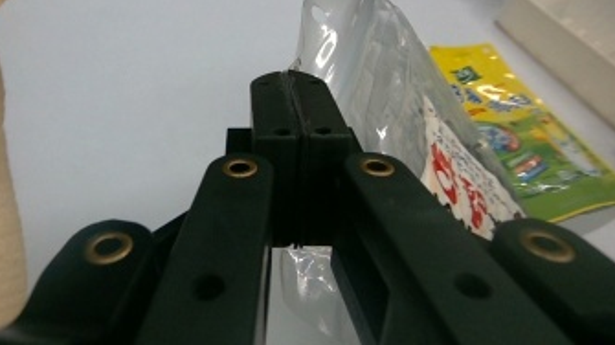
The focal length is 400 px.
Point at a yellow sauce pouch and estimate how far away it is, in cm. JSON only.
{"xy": [566, 184], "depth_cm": 30.2}
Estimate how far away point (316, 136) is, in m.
0.087
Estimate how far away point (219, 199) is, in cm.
7.0
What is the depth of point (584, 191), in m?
0.302
